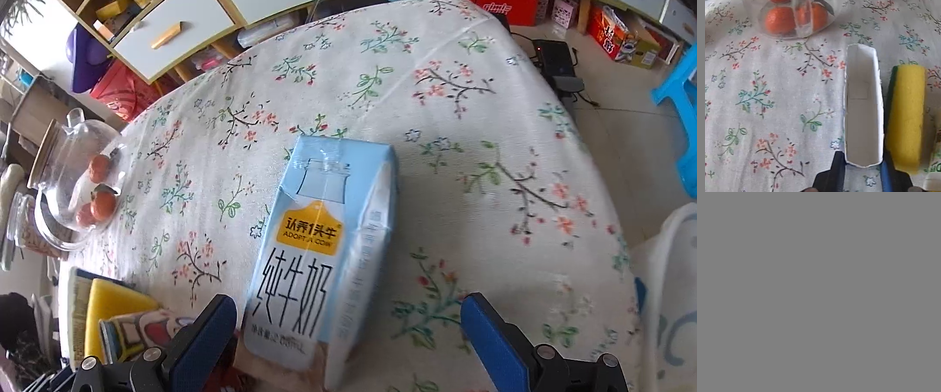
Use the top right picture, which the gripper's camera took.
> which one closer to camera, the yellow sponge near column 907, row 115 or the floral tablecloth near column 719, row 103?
The yellow sponge.
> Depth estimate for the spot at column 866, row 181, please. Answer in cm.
~14.9 cm.
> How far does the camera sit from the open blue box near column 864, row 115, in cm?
~12.0 cm.
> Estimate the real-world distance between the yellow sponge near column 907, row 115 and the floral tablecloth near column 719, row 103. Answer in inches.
~7.8 in.
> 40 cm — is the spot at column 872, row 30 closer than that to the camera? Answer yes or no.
Yes.
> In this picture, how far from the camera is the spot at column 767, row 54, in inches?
~8.4 in.
